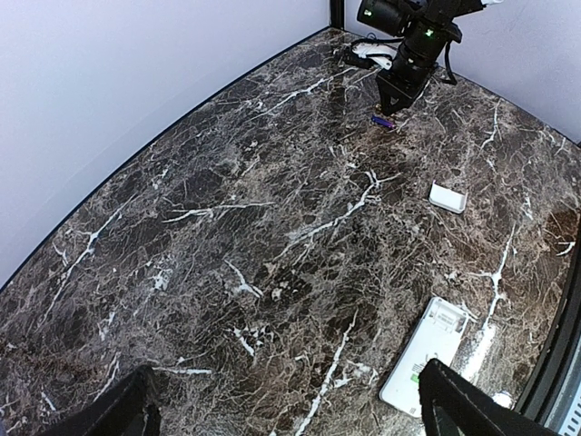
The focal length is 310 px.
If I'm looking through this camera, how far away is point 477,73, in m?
0.594 m
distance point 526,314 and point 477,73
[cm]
57.8 cm
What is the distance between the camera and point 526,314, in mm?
307 mm
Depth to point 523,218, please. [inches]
14.9 in
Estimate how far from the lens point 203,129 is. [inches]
21.4 in
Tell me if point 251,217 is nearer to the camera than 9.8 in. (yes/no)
No
